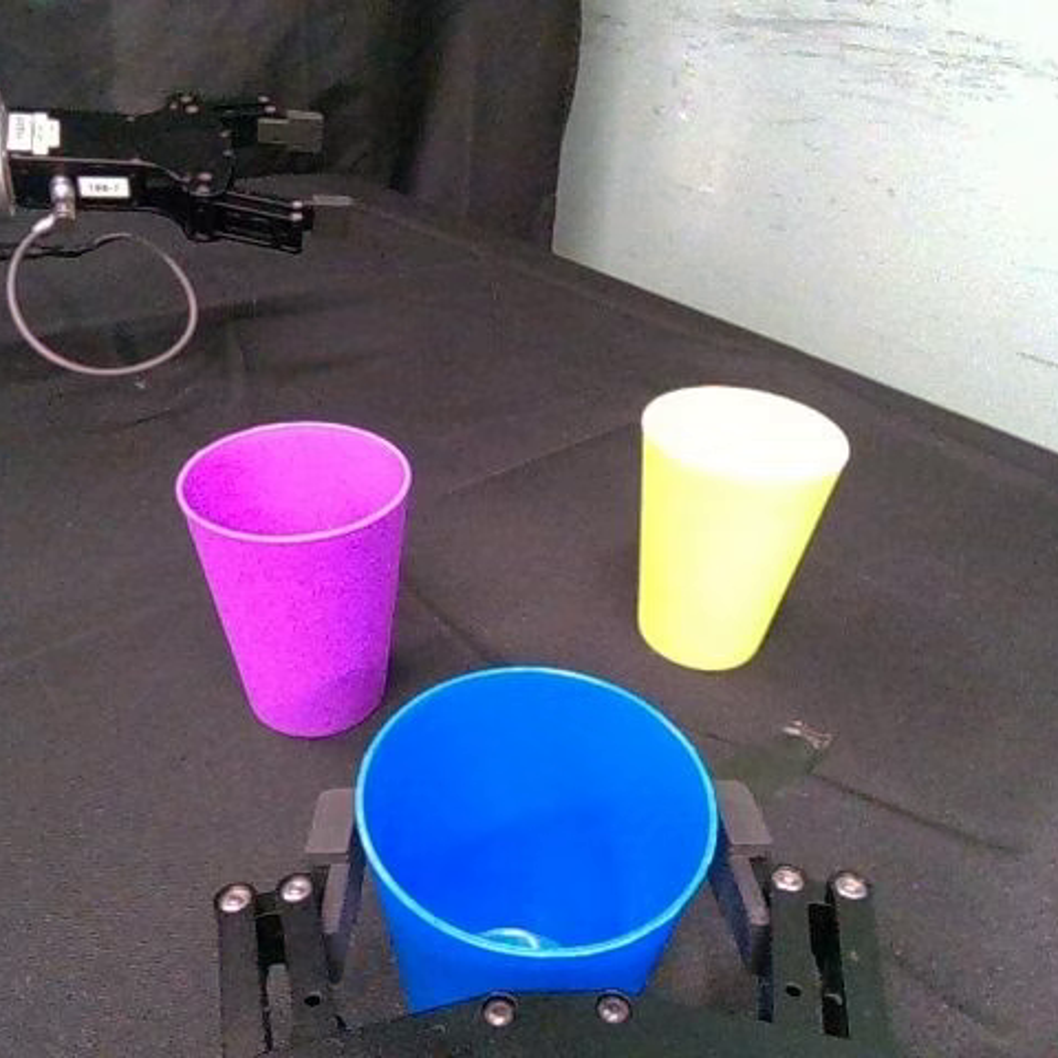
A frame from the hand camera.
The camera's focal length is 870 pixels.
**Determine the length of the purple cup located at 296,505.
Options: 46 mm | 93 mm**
93 mm

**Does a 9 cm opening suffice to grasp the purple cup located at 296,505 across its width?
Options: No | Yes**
Yes

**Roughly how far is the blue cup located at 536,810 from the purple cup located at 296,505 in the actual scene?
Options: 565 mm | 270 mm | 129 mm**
129 mm

